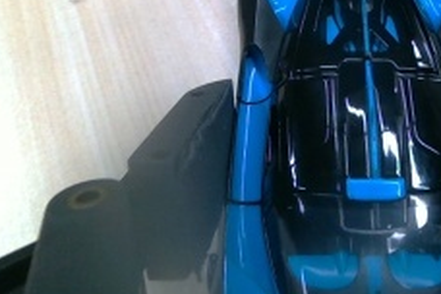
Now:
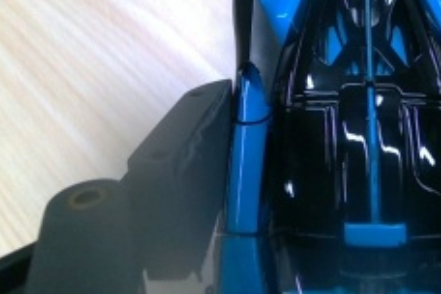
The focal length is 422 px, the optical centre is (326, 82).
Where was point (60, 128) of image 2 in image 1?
[214, 44]
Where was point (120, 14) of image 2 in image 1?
out of view
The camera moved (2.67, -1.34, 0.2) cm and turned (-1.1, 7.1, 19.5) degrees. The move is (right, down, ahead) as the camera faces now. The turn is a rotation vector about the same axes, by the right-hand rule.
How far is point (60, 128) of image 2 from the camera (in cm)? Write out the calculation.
Same point in image 1: (214, 44)
Lens distortion: small
Corrected for the turn = (214, 44) rotated by (1.1, -7.1, -19.5) degrees = (149, 85)
Shift in x = 149 - 60 = 89 px
Pixels from centre = 149 - 326 = -177 px
Depth = (focal length * move right - pixels from centre * move ahead) / shift = (422 * 2.67 - (-177) * 0.2) / 89 = (1126.74 - (-35.4)) / 89 = 1162.14 / 89 = 13.1 cm
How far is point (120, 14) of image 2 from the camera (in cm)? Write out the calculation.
Same point in image 1: out of view, so can't triangulate
Estimated depth ≈ 14.8 cm
